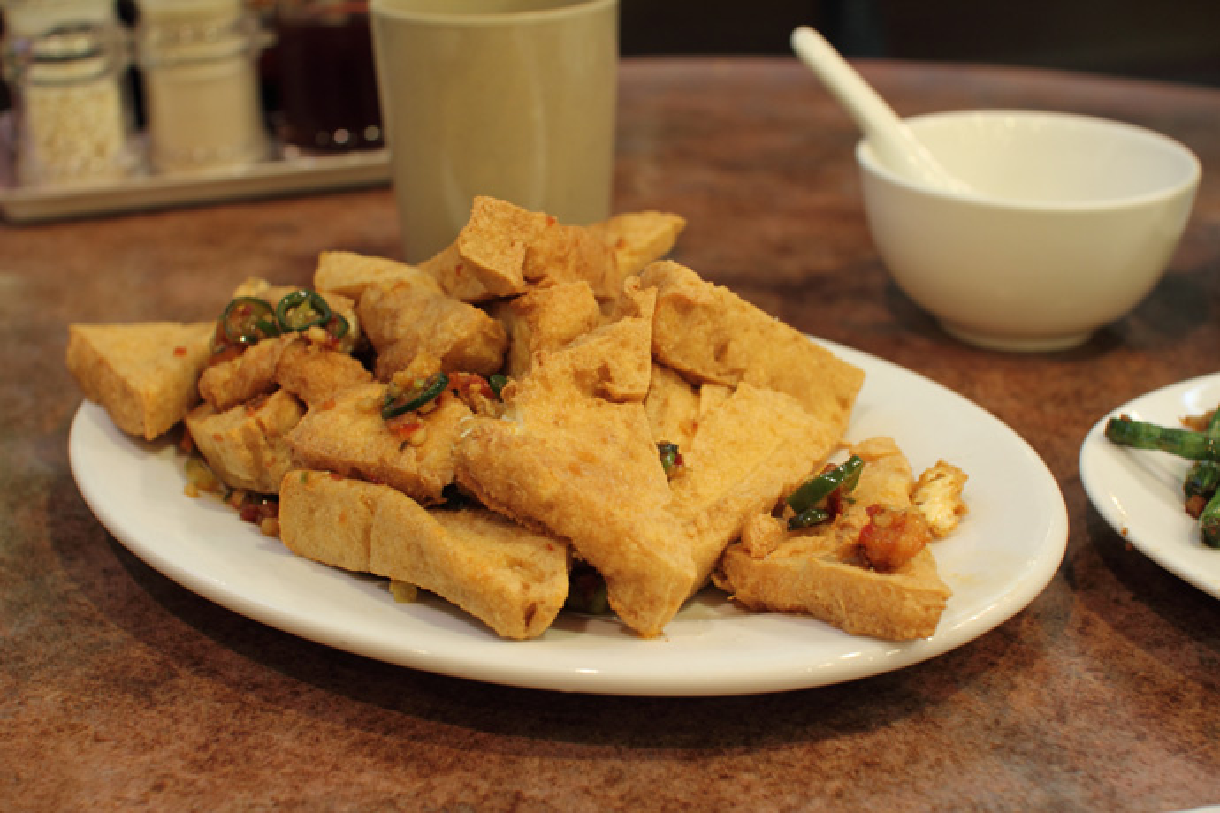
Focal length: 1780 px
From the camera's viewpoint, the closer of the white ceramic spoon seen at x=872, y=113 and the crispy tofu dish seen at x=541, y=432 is the crispy tofu dish.
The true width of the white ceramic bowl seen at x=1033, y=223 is 0.11 meters.
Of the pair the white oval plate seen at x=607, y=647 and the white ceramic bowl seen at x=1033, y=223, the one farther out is the white ceramic bowl.
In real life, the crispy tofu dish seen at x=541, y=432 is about 0.24 meters long.
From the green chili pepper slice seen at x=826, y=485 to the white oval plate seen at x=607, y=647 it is 0.08 meters.
